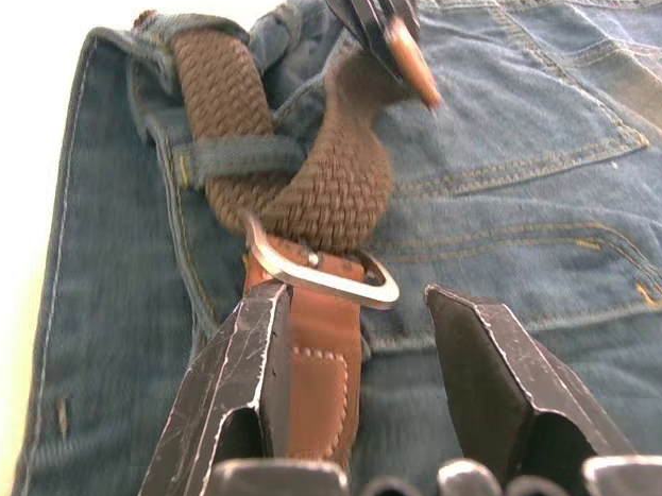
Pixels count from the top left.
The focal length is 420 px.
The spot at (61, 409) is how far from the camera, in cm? 10.7 centimetres or so.
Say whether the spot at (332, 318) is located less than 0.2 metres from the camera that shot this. Yes.
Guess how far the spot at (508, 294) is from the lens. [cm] The spot at (508, 294) sits about 14.7 centimetres away.
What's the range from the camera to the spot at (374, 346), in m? Around 0.127 metres.
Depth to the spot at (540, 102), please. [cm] Maybe 22.4 centimetres.
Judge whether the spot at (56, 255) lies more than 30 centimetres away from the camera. No.
